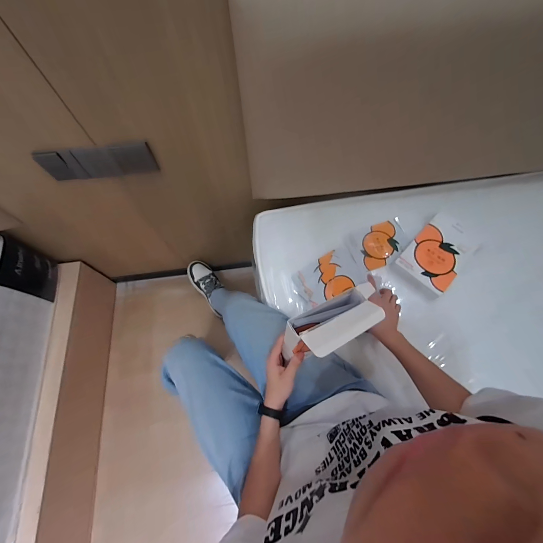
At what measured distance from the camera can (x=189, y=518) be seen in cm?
108.6

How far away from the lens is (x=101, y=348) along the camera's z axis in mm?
1116

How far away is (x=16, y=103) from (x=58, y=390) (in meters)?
0.830

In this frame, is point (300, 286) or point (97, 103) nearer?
point (97, 103)

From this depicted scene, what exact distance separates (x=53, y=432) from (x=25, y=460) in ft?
0.272

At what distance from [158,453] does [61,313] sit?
71.5 cm

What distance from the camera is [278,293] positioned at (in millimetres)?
738

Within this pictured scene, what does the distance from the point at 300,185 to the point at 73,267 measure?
907mm

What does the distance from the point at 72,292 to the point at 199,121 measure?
2.726 ft

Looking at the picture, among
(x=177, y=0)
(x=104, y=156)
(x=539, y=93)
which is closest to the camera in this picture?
(x=177, y=0)

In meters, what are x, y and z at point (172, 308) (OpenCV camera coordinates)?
(-0.463, 0.173, 1.234)

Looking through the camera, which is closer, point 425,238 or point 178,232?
point 425,238

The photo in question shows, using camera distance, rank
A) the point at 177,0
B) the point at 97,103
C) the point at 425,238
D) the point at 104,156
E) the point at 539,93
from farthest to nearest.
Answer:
the point at 539,93, the point at 425,238, the point at 104,156, the point at 97,103, the point at 177,0

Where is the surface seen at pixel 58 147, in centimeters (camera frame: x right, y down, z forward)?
(-47.6, -27.7, 59.3)

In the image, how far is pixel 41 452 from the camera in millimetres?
796

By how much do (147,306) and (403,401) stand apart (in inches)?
43.47

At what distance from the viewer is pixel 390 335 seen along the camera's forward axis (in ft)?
1.908

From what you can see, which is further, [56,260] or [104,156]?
[56,260]

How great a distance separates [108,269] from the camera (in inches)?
44.91

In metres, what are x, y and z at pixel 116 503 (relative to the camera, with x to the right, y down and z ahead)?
(-0.620, 0.928, 1.059)

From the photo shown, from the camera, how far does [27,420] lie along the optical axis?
0.814 meters

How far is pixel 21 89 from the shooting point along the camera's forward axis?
1.599 feet

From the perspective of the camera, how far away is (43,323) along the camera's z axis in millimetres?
909
